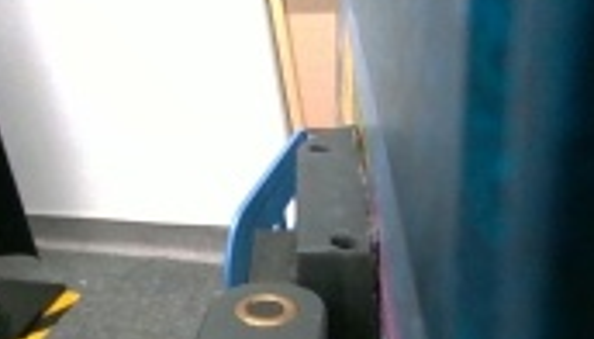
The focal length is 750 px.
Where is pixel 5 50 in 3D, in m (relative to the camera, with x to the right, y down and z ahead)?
(-0.669, -0.275, 1.736)

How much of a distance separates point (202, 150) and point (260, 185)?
1454 mm

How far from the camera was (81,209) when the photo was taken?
191.9 cm

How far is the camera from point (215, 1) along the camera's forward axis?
1506 millimetres

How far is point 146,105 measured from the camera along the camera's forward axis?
169.0cm

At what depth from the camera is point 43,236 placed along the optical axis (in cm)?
198.2

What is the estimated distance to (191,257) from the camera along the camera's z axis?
181.4 centimetres

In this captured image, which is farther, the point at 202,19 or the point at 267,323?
the point at 202,19

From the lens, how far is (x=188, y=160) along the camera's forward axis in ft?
5.677

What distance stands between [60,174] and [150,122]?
0.328 meters

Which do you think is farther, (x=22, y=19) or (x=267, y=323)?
(x=22, y=19)

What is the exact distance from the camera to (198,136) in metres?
1.687

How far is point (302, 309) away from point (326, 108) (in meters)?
1.504

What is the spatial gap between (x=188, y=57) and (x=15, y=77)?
46.3cm

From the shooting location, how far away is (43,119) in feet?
5.932

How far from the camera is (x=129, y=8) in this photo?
1578mm

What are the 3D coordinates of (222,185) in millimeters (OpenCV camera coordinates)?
(-168, 35, 1731)

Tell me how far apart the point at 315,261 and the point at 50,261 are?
192.3 centimetres

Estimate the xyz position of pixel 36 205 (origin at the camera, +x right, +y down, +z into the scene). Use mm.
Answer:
(-671, 93, 1966)

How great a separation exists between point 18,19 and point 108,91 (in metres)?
0.254
